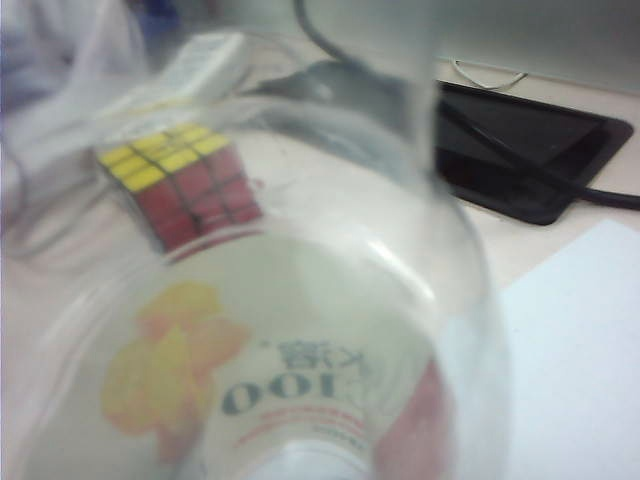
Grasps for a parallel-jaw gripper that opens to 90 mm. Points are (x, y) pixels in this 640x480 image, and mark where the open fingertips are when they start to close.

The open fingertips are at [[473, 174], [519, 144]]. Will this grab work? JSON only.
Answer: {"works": true}

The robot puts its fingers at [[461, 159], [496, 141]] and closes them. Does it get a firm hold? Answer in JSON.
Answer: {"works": true}

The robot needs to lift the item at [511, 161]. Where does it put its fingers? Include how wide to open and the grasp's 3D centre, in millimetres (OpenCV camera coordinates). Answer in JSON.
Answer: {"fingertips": [[458, 165], [506, 139]], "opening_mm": 40, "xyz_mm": [88, -48, 256]}

